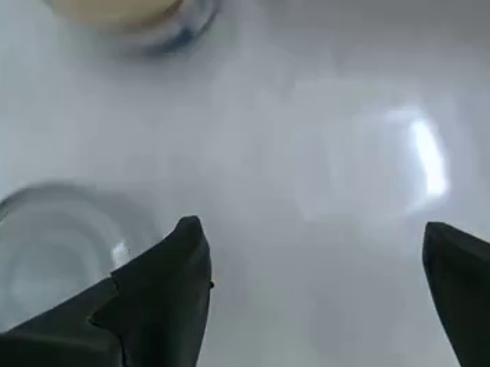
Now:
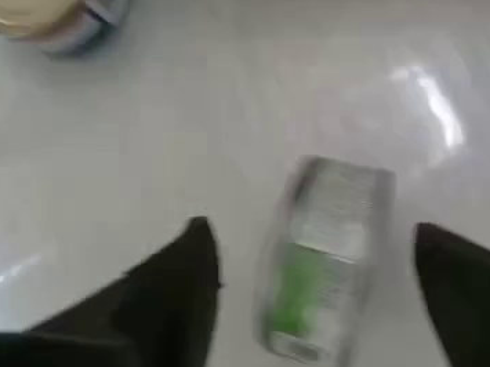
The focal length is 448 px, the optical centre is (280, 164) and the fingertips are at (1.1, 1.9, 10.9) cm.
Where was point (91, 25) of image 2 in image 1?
[172, 30]
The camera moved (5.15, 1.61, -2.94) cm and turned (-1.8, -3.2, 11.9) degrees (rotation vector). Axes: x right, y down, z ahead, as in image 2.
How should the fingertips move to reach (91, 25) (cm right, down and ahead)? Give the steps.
In image 1: (172, 30)
Lens distortion: small
With the camera's turn undone = (172, 30) rotated by (1.8, 3.2, -11.9) degrees = (171, 39)
Disparity in x = 171 - 91 = 80 px
Pixels from centre = 171 - 280 = -109 px
Depth = (focal length · move right - pixels from centre · move ahead) / disparity = (448 · 5.15 - (-109) · (-2.94)) / 80 = (2307.2 - 320.46) / 80 = 1986.74 / 80 = 24.8 cm
Right of the camera = (x - centre x) · depth / focal length = (91 - 280) · 24.8 / 448 = -10.5 cm
Down from the camera = (y - centre y) · depth / focal length = (25 - 164) · 24.8 / 448 = -7.7 cm
Offset = (right, down, depth) - fingertips = (-10.5, -7.7, 24.8) - (1.1, 1.9, 10.9) = (-11.6, -9.6, 13.9) cm
If I closed now, would that point be between the fingertips? no
